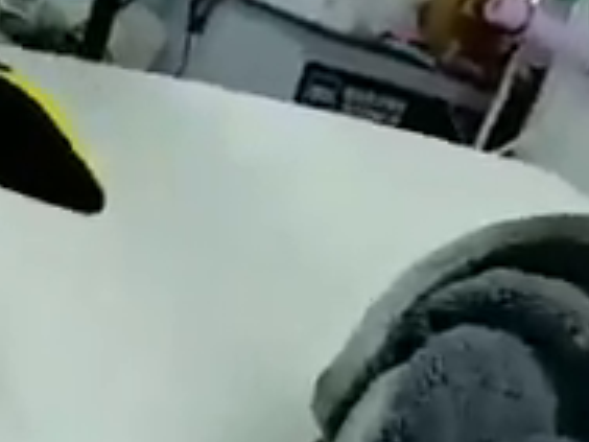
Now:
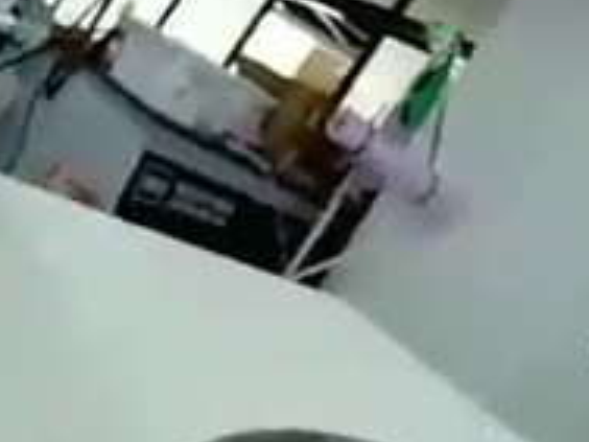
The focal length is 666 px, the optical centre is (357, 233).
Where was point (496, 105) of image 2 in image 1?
out of view
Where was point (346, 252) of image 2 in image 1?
[523, 134]
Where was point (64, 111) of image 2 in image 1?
[216, 41]
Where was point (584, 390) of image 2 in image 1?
out of view
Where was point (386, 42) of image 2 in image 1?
out of view
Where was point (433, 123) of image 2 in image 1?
out of view
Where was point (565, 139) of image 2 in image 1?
out of view
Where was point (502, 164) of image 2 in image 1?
out of view
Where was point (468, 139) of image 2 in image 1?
out of view
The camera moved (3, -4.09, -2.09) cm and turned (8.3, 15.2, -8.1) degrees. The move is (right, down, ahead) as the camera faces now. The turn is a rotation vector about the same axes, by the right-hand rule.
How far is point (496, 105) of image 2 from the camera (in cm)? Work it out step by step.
In image 1: out of view, so can't triangulate
Depth by eye ≈ 279.8 cm
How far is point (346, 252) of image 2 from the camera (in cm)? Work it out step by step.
In image 1: (523, 134)
Lens distortion: small
Without the rotation = (523, 134) rotated by (-8.3, -15.2, 8.1) degrees = (348, 244)
Disparity in y = 244 − 252 = -8 px, too small to triangulate
Depth by eye ≈ 293.9 cm
